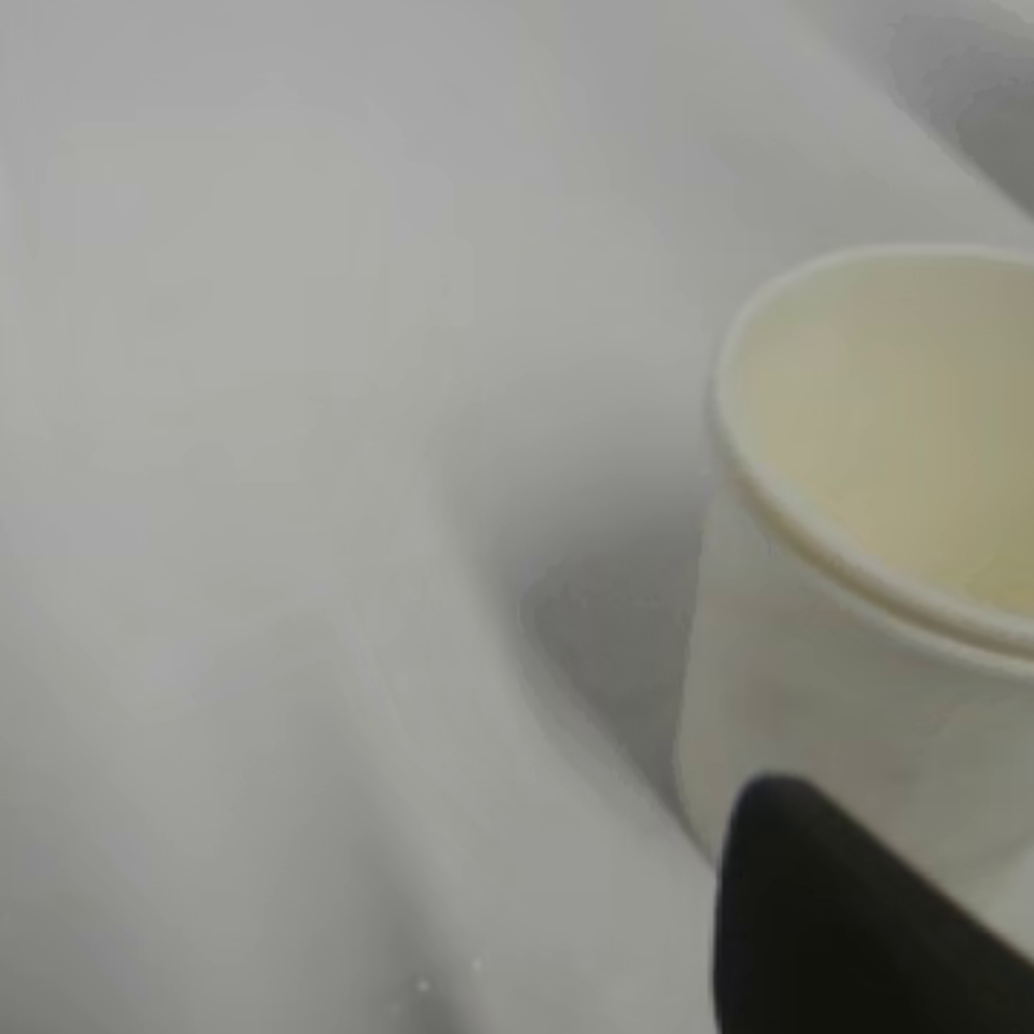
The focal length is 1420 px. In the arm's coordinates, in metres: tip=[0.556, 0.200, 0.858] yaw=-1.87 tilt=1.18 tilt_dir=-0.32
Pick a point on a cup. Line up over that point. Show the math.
Cup: at (963, 665)
Where the gripper would land: below the image
Gap right in the image ≈ 0.070 m
Gap up in the image ≈ 0.037 m
Image right, in the arm's axes = (cos(yaw), sin(yaw)) = (cos(-1.87), sin(-1.87)) = (-0.295, -0.956)
Image up, in the arm's axes = (-sin(yaw), cos(yaw)) = (0.956, -0.295)
Move = gap right · image right + gap up · image up = 0.070 · (-0.295, -0.956) + 0.037 · (0.956, -0.295) = (0.015, -0.078) m
Target = tip + move = (0.556, 0.200) + (0.015, -0.078) = (0.571, 0.122) m
Length of the move = √(0.015² + (-0.078)²) = 0.079 m
Lined up already (within 0.02 m)? 0.079 ≥ 0.02, so no
